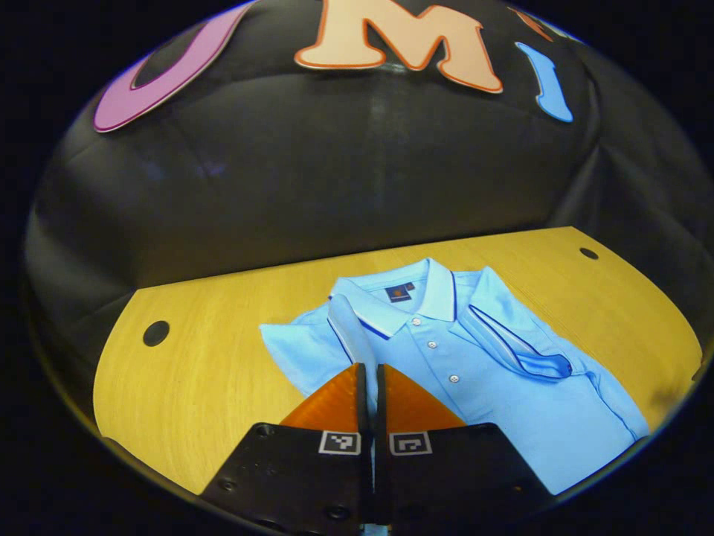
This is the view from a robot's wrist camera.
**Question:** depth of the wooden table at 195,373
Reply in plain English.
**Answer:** Depth: 19.0 centimetres.

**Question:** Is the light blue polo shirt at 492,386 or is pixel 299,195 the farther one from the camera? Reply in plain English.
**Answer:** Pixel 299,195 lies farther out.

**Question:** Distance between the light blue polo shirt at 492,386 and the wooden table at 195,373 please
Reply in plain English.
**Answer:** Looks like 30.0 centimetres.

